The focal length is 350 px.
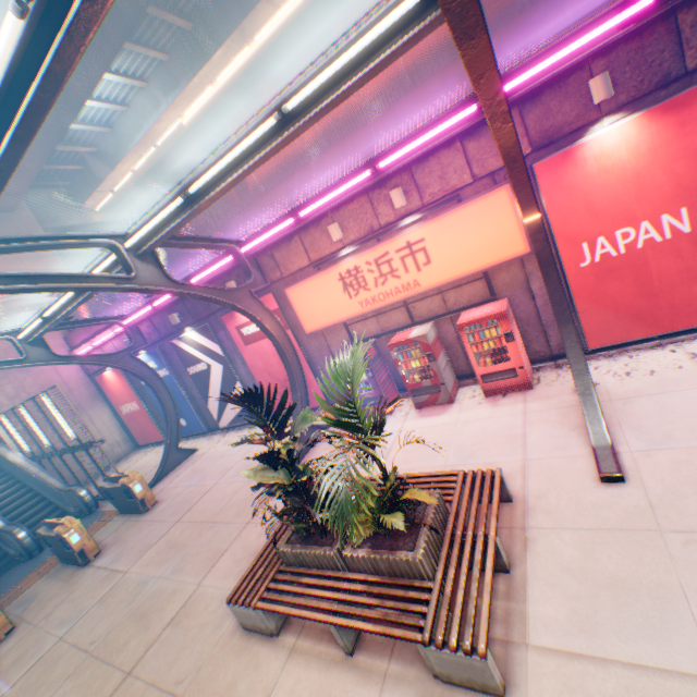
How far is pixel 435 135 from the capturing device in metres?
6.97

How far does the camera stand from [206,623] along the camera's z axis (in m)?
5.93

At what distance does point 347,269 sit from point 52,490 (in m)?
15.1

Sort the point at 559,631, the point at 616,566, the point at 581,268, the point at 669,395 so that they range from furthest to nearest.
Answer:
the point at 581,268
the point at 669,395
the point at 616,566
the point at 559,631

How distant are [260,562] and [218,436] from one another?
1060cm

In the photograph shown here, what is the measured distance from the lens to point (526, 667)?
11.7 ft

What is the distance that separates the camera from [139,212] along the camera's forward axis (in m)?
24.2

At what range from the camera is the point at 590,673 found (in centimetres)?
331

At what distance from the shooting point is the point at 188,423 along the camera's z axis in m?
16.4

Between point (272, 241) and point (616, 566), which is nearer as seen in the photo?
point (616, 566)

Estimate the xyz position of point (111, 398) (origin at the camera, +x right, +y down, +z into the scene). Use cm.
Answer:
(-1263, 264, 1858)

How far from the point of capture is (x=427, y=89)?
755cm

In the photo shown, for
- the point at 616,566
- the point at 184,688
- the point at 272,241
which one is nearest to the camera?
the point at 616,566

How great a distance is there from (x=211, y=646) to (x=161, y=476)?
31.1 feet

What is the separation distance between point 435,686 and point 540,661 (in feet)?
3.73

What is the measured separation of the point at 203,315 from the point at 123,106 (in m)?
11.7

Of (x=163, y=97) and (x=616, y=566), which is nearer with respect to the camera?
(x=616, y=566)

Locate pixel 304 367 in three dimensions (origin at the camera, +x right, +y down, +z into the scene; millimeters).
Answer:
(-1522, 658, 12023)

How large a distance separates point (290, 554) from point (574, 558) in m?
3.92

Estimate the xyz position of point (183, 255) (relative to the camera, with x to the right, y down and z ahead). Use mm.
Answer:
(-5911, -3336, 12484)

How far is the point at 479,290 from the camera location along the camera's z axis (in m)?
8.74

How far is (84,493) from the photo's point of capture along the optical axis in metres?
13.3

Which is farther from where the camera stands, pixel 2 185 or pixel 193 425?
pixel 193 425
